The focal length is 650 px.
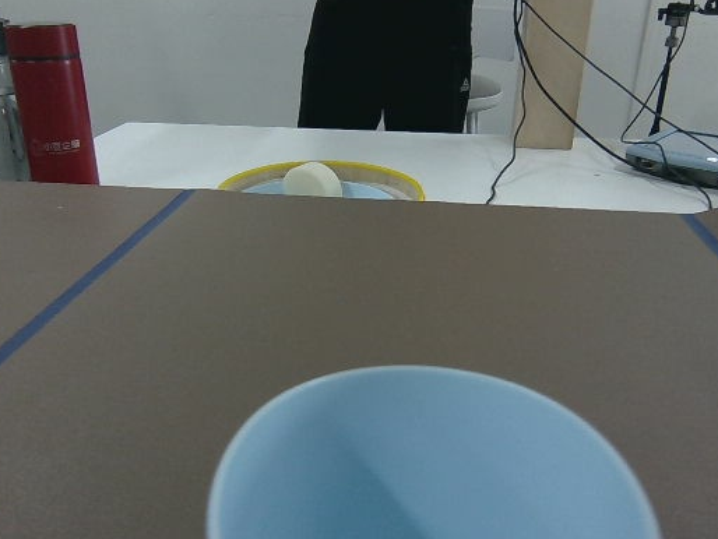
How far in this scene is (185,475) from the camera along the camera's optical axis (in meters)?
0.27

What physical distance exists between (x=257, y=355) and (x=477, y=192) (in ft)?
1.99

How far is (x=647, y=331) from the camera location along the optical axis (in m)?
0.38

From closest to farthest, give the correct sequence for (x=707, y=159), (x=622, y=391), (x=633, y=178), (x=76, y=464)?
(x=76, y=464), (x=622, y=391), (x=707, y=159), (x=633, y=178)

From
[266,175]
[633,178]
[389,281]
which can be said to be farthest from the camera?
[633,178]

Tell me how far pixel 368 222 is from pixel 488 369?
208 millimetres

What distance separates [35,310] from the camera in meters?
0.39

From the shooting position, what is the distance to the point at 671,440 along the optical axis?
29.7 centimetres

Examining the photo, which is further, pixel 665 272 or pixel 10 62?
pixel 10 62

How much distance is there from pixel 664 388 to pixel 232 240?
309 millimetres

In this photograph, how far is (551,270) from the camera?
0.46m

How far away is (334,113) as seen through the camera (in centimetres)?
115.7

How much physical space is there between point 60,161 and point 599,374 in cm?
51.4

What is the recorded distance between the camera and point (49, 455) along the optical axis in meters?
0.28

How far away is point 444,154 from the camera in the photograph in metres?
1.04

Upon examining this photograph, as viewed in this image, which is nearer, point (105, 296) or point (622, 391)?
point (622, 391)

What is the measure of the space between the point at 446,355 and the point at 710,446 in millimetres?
132

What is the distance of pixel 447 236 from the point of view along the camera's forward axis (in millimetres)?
505

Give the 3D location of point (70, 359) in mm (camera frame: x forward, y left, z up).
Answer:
(348, 155, -48)

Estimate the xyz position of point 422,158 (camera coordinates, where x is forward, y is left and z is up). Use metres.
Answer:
(1.012, -0.099, 0.174)

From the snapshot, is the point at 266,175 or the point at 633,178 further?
the point at 633,178

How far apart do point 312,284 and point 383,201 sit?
162 millimetres

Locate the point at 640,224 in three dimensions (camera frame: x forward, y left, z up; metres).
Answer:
(0.529, -0.230, 0.037)
